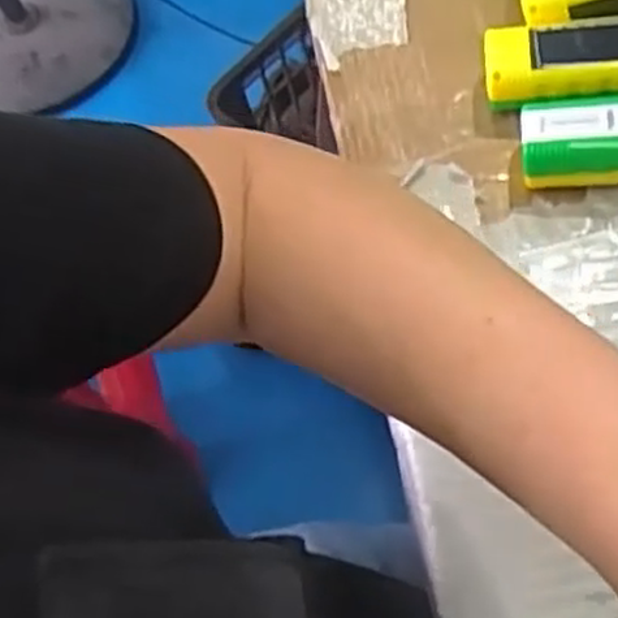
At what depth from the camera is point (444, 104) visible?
1.631 ft

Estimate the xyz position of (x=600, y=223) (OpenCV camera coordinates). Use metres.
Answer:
(0.150, -0.044, 0.451)

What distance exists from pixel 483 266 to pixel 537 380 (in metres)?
0.05

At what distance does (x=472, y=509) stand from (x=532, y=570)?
0.04 metres

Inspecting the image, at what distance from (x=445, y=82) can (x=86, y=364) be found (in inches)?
11.07

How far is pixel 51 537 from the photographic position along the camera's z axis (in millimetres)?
234

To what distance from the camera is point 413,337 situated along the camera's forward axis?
28.5 cm

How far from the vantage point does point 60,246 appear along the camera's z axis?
28.1cm

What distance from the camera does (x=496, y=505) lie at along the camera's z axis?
0.39 m

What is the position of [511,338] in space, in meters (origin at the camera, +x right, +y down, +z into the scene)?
(0.062, 0.009, 0.270)

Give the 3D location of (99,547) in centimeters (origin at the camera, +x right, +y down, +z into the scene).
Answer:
(-5.1, 5.9, 24.1)

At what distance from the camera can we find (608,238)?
444mm

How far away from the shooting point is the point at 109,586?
238mm

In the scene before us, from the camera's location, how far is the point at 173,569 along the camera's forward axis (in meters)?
0.25

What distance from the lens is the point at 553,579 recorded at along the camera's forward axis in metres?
0.37
